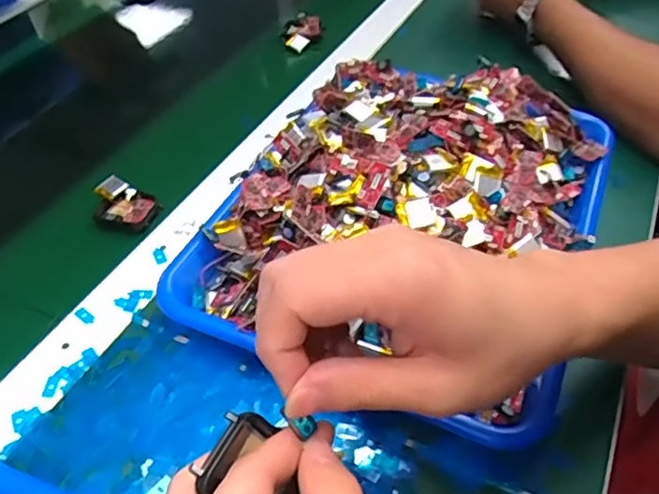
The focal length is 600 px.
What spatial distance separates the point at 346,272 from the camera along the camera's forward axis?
8.30 inches

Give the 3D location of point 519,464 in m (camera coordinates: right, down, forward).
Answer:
(0.104, 0.119, 0.327)

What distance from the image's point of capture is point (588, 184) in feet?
1.488

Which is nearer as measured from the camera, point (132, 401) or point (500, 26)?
point (132, 401)

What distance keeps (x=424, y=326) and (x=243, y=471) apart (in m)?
0.080

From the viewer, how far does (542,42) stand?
61.6cm

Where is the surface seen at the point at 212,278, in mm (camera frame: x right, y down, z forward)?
(-78, 21, 400)

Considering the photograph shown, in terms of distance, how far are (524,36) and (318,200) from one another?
376 millimetres

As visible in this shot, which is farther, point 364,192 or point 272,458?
point 364,192

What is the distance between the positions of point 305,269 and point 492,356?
0.248ft

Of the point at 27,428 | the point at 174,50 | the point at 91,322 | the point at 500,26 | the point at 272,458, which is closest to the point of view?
the point at 272,458

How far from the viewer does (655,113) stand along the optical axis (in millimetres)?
471

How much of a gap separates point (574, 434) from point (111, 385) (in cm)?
27.1

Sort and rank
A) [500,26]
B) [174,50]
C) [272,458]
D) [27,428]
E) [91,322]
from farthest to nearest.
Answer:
1. [174,50]
2. [500,26]
3. [91,322]
4. [27,428]
5. [272,458]

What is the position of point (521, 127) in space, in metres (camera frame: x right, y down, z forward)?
(0.147, -0.091, 0.457)

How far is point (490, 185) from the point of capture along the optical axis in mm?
409

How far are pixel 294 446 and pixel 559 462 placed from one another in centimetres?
17.9

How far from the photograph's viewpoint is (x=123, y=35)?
50.70 inches

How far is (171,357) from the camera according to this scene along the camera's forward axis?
378 mm

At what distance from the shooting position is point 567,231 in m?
0.400

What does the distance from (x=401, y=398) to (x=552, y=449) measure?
15.7cm

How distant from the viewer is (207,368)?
1.236 feet
